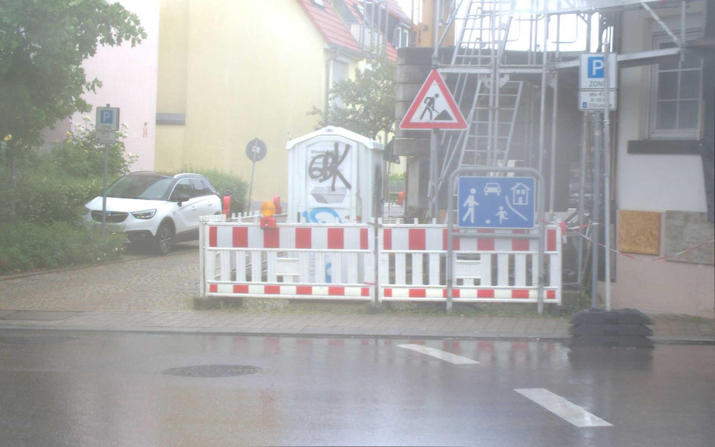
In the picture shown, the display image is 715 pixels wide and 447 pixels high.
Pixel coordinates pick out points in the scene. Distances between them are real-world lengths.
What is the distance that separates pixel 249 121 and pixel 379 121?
451 centimetres

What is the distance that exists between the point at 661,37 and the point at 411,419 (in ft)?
27.6

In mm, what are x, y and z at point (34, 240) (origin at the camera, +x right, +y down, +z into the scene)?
(-5200, 346, 20692)

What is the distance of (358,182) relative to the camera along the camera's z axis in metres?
16.1

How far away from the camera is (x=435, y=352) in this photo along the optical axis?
1217 centimetres

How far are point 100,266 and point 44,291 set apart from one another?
358cm

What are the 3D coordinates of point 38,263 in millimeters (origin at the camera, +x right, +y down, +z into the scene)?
(-5023, 695, 20254)

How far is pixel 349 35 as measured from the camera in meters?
42.5

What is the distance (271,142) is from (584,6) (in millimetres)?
20264

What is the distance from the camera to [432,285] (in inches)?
713

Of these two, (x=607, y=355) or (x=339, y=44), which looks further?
(x=339, y=44)

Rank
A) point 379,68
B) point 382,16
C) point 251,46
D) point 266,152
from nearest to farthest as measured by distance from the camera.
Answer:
point 266,152 → point 379,68 → point 251,46 → point 382,16

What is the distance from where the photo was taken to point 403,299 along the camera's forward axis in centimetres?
1505

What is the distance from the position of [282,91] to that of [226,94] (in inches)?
76.6

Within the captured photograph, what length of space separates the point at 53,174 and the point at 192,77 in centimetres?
1849

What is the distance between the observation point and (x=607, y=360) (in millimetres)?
12244

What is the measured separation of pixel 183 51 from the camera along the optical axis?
4320 centimetres

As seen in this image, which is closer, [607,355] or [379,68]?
[607,355]

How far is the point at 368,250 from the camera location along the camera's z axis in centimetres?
1511

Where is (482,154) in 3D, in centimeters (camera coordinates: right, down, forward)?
(192, -96, 1929)

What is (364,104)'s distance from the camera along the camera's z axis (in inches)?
1537

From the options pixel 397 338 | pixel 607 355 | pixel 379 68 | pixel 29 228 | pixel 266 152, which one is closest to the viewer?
pixel 607 355

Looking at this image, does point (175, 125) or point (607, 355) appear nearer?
point (607, 355)
